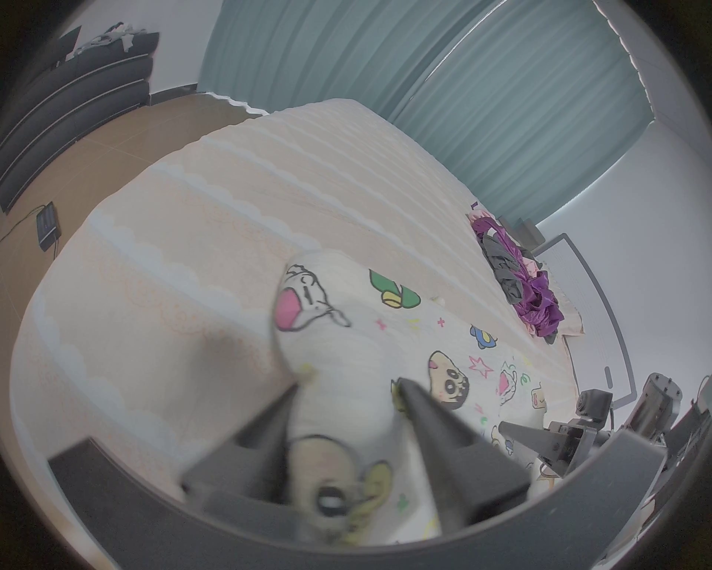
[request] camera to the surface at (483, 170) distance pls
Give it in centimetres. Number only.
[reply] 123.1
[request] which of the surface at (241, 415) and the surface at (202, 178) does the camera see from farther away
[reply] surface at (202, 178)
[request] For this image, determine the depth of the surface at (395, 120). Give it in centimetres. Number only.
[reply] 106.6
